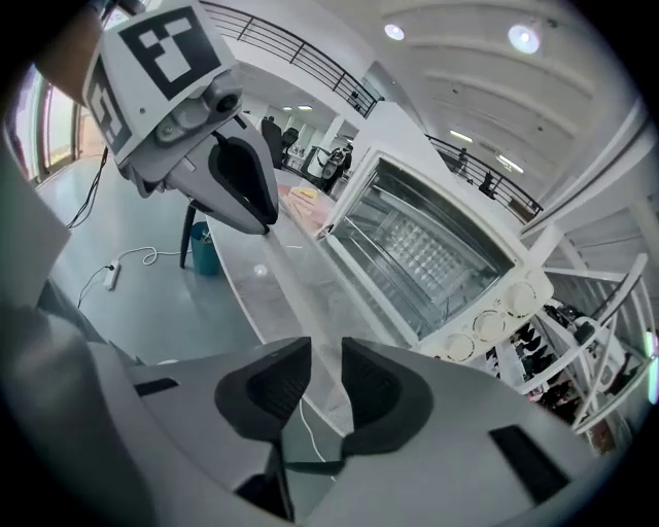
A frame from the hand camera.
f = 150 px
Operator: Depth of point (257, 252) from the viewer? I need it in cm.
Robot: 25.3
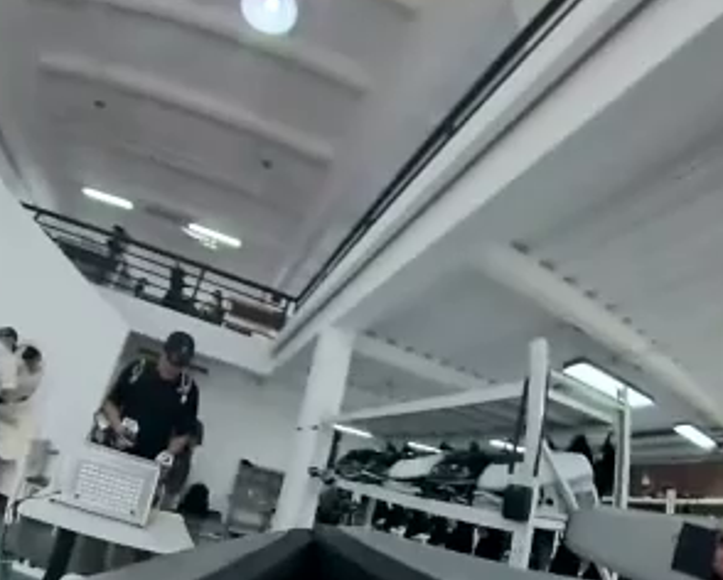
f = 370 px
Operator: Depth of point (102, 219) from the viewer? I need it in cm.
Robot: 525.8
